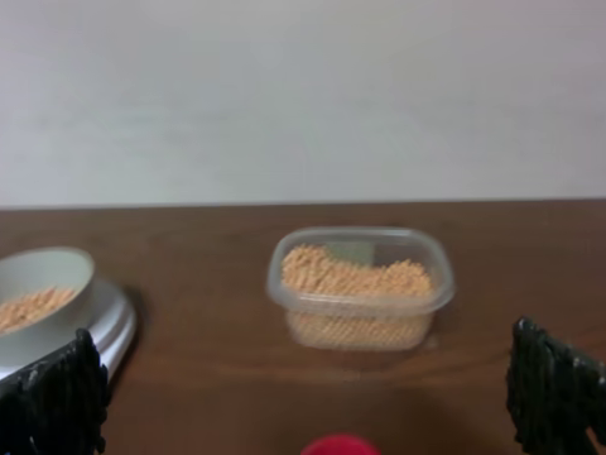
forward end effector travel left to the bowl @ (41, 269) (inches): 10.3
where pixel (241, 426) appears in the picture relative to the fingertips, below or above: below
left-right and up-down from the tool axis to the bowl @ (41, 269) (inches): 9.7 left; 5.1 down
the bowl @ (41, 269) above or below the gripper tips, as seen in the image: above
